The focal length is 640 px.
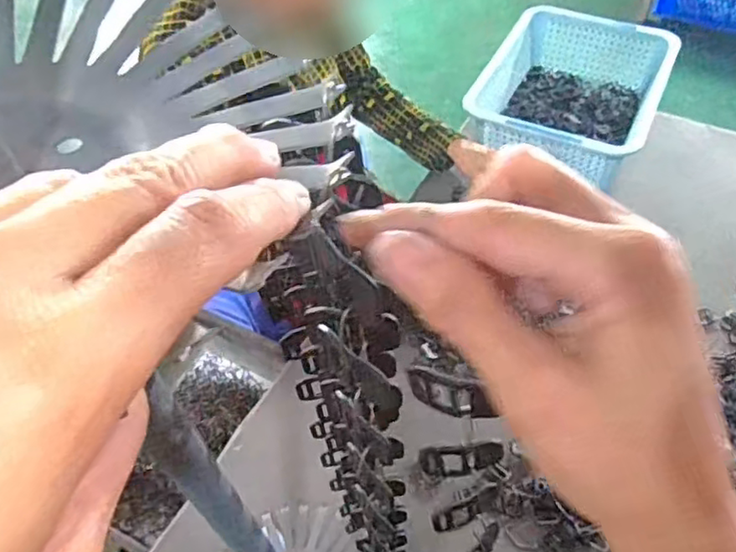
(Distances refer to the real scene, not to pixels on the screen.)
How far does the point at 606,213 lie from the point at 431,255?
51 mm

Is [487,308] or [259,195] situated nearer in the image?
[259,195]

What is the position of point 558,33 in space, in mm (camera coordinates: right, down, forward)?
(393, -496, 1296)

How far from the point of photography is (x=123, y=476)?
0.13 meters

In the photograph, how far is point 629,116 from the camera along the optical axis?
1.20 m

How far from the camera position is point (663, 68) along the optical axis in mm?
1162

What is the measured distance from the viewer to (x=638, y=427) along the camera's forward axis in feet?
0.48

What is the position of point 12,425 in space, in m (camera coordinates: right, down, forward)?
(-0.047, 0.020, 0.088)

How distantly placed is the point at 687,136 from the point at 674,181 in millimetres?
115

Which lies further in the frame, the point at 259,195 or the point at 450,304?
the point at 450,304

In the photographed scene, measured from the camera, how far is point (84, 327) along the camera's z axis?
0.313 ft

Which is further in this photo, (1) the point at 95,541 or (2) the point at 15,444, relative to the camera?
(1) the point at 95,541

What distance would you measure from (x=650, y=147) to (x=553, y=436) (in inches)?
43.82

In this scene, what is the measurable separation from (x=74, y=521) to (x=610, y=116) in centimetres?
125.8

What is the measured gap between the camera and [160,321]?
0.11 metres

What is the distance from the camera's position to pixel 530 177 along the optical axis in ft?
0.58

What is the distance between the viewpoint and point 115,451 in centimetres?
12.6

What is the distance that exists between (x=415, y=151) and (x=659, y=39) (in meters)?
0.52

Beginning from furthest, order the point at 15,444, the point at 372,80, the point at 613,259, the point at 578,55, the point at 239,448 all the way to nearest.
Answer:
the point at 578,55 > the point at 372,80 > the point at 239,448 > the point at 613,259 > the point at 15,444

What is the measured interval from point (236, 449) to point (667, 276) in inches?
29.60

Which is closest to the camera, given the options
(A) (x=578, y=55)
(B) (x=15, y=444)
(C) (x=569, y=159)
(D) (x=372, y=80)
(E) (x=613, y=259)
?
(B) (x=15, y=444)

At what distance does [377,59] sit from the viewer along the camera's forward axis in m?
2.79

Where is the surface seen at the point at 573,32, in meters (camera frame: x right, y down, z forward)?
(0.418, -0.495, 1.283)
